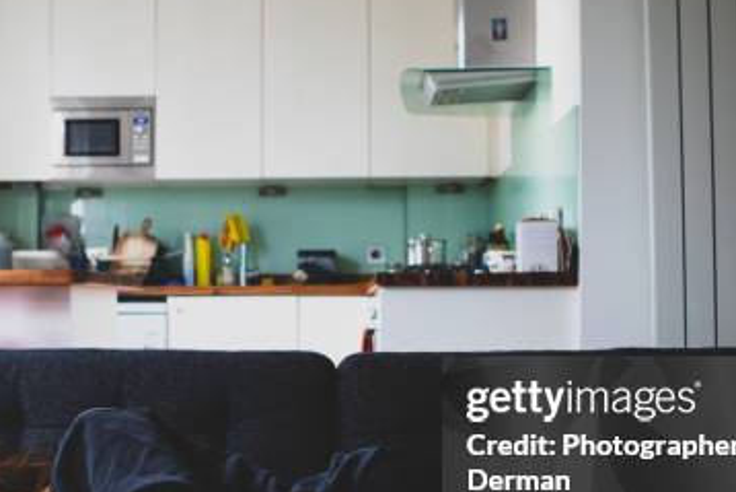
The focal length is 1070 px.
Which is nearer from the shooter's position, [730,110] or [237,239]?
[730,110]

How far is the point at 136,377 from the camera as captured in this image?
78.5 inches

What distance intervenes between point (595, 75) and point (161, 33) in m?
2.90

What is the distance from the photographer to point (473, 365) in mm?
2040

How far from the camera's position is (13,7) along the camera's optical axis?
572 centimetres

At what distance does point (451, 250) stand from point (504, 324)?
2.62 metres

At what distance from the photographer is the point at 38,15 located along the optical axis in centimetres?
571

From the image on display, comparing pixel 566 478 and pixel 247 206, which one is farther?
pixel 247 206

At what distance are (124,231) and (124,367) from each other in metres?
4.23

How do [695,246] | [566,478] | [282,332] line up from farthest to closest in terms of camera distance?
1. [282,332]
2. [695,246]
3. [566,478]

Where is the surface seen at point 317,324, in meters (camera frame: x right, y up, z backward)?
(-0.26, -0.40, -5.42)

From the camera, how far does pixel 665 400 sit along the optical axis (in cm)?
203

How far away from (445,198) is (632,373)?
4.14 meters

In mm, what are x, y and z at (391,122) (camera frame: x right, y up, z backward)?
(124, 655, -5732)

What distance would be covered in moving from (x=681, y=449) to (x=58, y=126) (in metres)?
4.49

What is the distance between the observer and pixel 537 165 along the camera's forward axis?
14.7ft

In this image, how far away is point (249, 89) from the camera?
18.8ft

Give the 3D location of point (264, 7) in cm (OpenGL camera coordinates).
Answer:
(-55, 127, -573)

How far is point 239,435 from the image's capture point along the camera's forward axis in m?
1.96

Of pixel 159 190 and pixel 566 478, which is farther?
pixel 159 190

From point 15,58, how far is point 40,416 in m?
4.17

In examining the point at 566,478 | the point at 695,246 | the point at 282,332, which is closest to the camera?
the point at 566,478

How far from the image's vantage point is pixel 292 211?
617 centimetres
